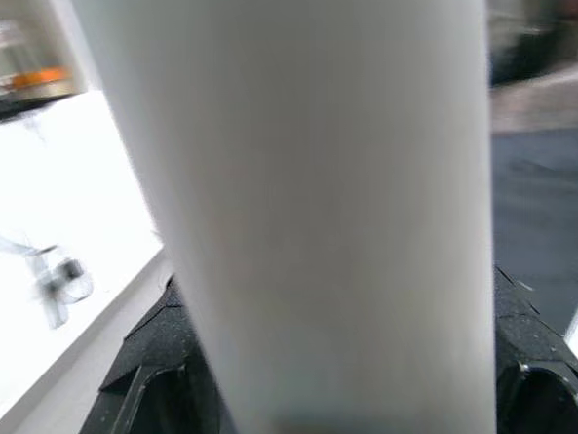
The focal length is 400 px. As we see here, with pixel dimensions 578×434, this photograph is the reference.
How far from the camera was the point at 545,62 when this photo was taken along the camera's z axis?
857 millimetres

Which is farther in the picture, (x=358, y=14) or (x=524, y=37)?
(x=524, y=37)

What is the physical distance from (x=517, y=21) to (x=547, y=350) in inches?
38.97

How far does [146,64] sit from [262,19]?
15 millimetres

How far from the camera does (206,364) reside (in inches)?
2.50

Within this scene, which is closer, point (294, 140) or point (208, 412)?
point (294, 140)

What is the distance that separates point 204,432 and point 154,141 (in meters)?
0.050

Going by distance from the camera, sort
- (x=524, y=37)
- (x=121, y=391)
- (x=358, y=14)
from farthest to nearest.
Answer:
(x=524, y=37)
(x=121, y=391)
(x=358, y=14)

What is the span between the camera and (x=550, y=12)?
2.715 ft

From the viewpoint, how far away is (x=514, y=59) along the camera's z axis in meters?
0.846

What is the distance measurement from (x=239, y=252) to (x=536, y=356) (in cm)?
5.0

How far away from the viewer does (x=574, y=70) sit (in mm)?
800

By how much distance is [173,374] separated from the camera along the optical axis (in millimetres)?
62

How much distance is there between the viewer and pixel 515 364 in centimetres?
6.2

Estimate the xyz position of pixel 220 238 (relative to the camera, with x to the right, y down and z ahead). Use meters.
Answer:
(-0.009, 0.003, 0.050)

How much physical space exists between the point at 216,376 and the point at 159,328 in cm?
1.5

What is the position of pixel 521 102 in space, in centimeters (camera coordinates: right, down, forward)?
(51.8, -25.4, 85.5)

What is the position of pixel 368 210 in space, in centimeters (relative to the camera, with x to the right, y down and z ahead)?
(0.9, -0.1, 4.6)

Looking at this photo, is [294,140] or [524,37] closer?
[294,140]

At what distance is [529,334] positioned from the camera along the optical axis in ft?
0.214

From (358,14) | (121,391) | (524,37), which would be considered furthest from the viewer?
(524,37)

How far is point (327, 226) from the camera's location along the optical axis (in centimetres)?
4.7
